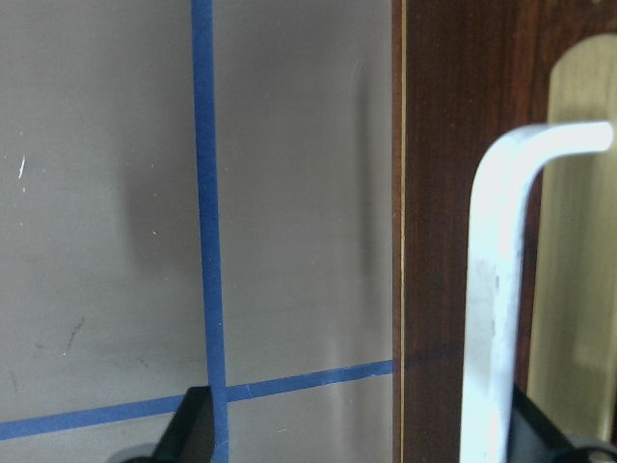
**Give me the side offset to the brass-coloured plate at (578, 242), measured from the fingertips. In centimetres, please. Return JSON. Count right as positive.**
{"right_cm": 7}

**In image space from the wrist cam, does the gripper go up or down toward the brass-coloured plate at (578, 242)? Return JSON.**
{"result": "up"}

